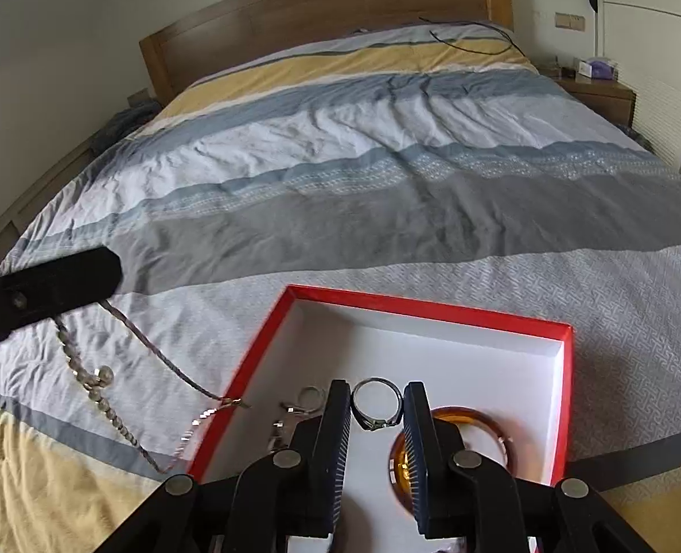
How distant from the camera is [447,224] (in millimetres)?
333

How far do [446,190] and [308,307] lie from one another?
0.214 meters

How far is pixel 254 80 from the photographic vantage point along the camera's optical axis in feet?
3.877

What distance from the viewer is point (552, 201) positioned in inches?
13.04

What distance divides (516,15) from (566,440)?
1842 mm

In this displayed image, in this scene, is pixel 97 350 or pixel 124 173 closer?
pixel 97 350

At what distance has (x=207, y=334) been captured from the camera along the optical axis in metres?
0.307

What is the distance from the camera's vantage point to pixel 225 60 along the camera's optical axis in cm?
148.3

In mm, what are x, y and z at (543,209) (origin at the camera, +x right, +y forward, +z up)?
(208, 321, 74)

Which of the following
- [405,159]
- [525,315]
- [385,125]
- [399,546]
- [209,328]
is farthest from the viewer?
[385,125]

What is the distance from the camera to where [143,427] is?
0.250 metres

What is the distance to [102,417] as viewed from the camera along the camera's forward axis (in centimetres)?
26.4

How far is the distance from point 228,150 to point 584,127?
704mm

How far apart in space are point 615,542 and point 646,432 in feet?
0.585

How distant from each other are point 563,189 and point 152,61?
203.7cm

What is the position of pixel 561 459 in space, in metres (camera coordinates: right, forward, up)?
(0.109, 0.135, -0.091)

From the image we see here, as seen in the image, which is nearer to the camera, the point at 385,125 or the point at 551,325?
the point at 551,325

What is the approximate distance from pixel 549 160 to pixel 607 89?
1220 mm

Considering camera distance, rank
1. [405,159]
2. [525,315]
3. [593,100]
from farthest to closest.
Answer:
[593,100] → [405,159] → [525,315]

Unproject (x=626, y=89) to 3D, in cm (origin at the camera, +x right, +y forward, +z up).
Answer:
(119.4, 99.3, 85.6)

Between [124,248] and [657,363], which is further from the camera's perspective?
[124,248]

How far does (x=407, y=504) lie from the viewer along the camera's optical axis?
17.0 centimetres

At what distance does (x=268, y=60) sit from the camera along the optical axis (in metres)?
1.219
